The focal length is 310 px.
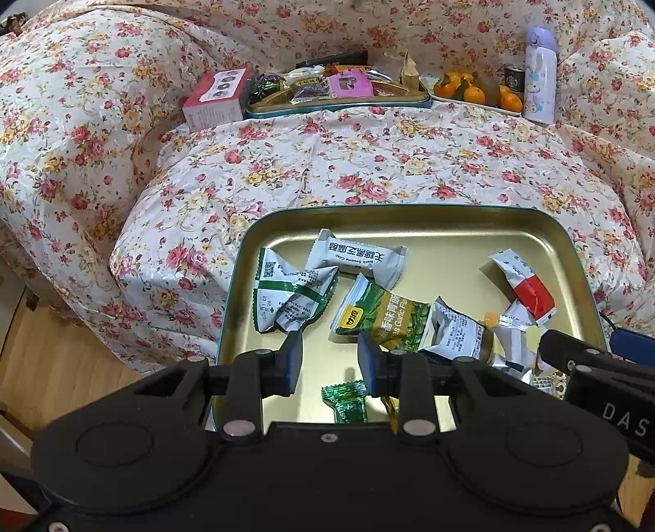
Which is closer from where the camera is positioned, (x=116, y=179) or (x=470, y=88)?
(x=116, y=179)

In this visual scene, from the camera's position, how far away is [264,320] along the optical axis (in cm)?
22.6

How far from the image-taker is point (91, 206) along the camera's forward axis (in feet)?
1.015

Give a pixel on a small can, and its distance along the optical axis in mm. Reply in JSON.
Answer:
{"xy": [514, 80], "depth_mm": 431}

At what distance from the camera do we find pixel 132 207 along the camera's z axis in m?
0.381

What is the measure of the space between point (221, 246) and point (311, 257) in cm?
9.3

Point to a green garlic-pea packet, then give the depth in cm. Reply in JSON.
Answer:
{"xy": [383, 317], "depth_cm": 21.2}

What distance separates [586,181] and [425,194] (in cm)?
27.7

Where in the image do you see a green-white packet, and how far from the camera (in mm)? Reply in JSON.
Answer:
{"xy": [293, 297], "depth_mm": 219}

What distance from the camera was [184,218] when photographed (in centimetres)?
32.1

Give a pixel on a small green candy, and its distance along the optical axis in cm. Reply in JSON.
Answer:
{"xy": [346, 403], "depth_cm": 18.6}

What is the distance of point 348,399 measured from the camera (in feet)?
0.623

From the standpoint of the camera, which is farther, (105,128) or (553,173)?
(553,173)

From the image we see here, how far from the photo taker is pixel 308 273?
227 millimetres

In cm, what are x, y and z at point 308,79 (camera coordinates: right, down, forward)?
(-3.5, -29.8, 41.8)

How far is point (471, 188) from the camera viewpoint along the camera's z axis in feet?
1.038

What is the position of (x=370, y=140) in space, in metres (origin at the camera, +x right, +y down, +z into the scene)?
(0.054, -0.173, 0.390)

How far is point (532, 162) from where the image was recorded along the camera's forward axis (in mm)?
349

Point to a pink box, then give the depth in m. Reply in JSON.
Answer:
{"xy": [217, 98], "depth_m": 0.403}

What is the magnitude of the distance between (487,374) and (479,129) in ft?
1.468

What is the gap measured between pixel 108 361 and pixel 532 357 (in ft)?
3.852

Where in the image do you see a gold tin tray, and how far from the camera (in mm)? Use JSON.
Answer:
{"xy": [409, 221], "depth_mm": 270}

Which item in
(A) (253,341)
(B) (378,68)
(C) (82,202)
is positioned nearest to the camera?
(A) (253,341)
